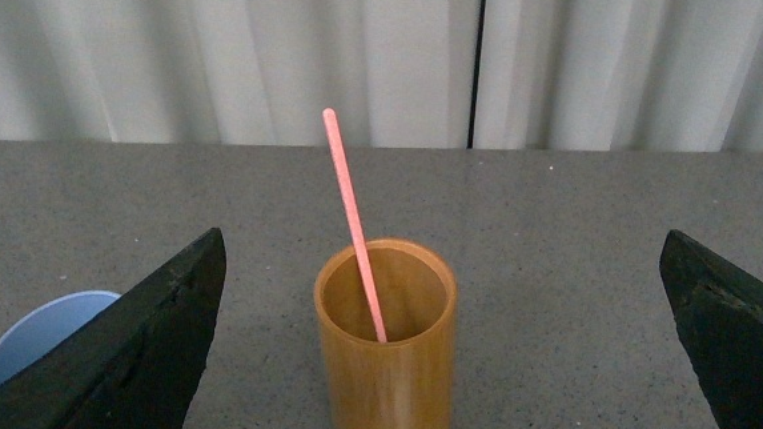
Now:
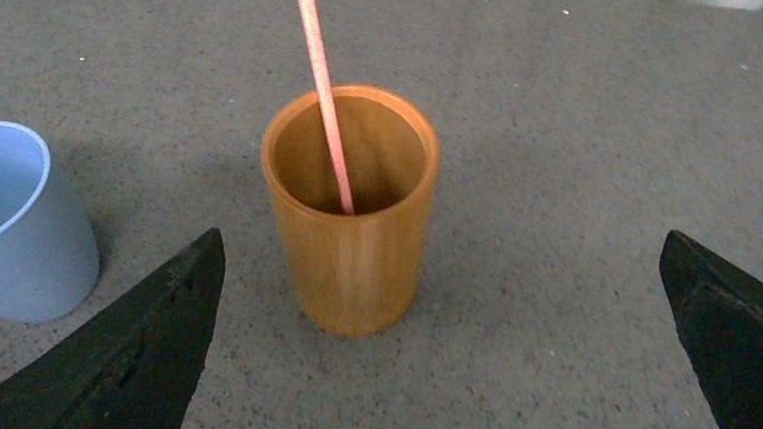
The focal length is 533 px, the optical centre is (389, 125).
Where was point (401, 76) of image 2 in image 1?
[415, 235]
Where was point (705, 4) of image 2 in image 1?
[670, 151]
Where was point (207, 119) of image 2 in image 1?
[248, 285]
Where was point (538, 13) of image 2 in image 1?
[528, 171]
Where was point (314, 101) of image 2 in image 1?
[352, 254]
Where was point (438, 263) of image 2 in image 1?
[466, 401]
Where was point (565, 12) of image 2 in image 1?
[550, 168]
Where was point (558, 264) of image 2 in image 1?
[576, 394]
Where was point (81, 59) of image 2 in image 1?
[136, 240]
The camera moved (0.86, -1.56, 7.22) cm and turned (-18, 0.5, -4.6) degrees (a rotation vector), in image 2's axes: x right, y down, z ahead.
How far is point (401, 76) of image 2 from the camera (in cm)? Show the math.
Match in image 1: (415, 235)
Lens distortion: small
Without the rotation = (415, 235) rotated by (18, -0.5, 4.6) degrees = (408, 67)
Shift in y = 67 - 76 = -9 px, too small to triangulate
Depth by eye ~ 46.1 cm
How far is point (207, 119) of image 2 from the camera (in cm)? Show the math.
Match in image 1: (248, 285)
Lens distortion: small
Without the rotation = (248, 285) rotated by (18, -0.5, 4.6) degrees = (243, 102)
Shift in x = 243 - 207 = 36 px
Pixels from centre = 243 - 389 = -146 px
Depth = (focal length * move right - pixels from centre * move ahead) / shift = (533 * 0.86 - (-146) * 7.22) / 36 = (458.38 - (-1054.12)) / 36 = 1512.5 / 36 = 42.0 cm
